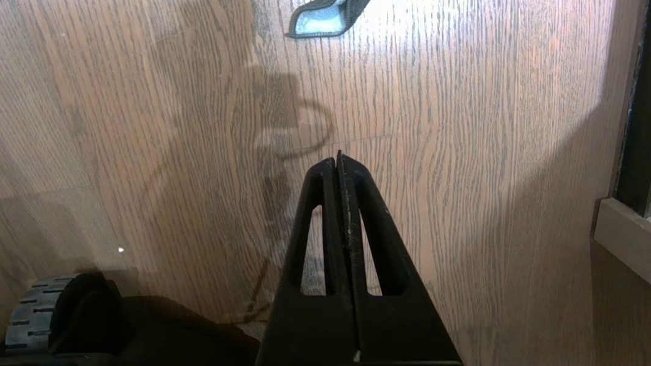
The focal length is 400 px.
(1) Where along the depth axis is pixel x=244, y=120, counting from the camera in cm?
Solution: 44.5 centimetres
(2) depth check: pixel x=172, y=10 beyond pixel x=48, y=183? True or false?
Solution: false
(3) Who's closer to the camera, pixel x=284, y=92 or pixel x=502, y=359?
Solution: pixel x=284, y=92
(4) How far is pixel x=401, y=163 from where the picture was taken in cm?
Solution: 47.7 centimetres
(5) the depth at pixel x=99, y=53 in cm?
Solution: 40.5 centimetres
